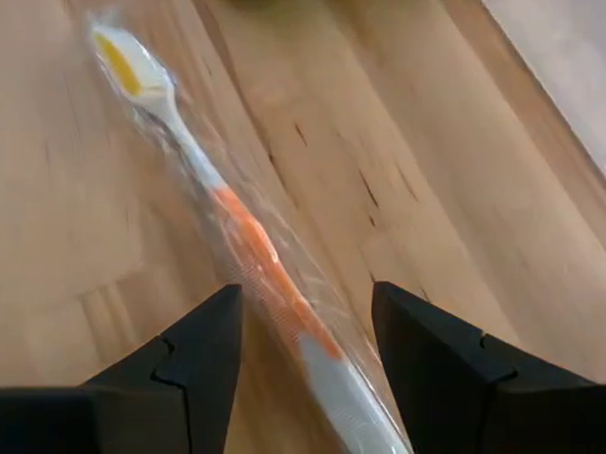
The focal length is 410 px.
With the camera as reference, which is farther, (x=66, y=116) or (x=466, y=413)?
(x=66, y=116)

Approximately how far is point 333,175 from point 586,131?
0.096 meters

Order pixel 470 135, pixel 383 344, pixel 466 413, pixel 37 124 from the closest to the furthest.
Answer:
1. pixel 466 413
2. pixel 383 344
3. pixel 37 124
4. pixel 470 135

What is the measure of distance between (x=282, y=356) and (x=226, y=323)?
4.4 cm

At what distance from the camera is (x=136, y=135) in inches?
5.23

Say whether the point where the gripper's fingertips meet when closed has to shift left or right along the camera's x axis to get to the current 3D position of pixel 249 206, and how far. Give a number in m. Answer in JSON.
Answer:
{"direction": "left", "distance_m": 0.021}

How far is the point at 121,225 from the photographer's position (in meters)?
0.124

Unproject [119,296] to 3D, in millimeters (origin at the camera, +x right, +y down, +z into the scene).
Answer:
(-55, 21, 118)

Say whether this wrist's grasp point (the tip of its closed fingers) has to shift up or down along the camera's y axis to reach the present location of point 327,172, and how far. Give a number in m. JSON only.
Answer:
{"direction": "up", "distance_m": 0.037}

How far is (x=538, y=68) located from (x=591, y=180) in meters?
0.047

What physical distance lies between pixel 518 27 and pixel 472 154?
6.1 cm

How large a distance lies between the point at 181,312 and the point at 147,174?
0.151 ft

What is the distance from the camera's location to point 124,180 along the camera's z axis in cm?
12.8

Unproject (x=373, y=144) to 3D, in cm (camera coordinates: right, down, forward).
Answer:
(2.4, -2.9, 14.4)

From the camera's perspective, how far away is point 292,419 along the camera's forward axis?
116mm

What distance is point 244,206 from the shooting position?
0.431 ft

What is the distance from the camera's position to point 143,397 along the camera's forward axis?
0.043 m

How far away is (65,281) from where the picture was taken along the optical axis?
0.383 feet

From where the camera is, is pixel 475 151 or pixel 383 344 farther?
pixel 475 151

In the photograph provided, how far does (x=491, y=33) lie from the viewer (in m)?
0.164

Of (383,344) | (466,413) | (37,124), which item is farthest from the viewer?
(37,124)

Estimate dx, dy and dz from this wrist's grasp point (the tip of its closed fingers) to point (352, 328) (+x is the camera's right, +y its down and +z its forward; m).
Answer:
(0.012, 0.013, 0.016)

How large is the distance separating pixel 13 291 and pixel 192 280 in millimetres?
52

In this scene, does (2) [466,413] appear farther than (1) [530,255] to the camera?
No

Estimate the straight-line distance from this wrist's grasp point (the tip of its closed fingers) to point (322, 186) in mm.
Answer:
43

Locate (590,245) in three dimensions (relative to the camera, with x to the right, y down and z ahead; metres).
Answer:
(0.098, 0.006, 0.145)

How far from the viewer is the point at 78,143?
0.424 ft
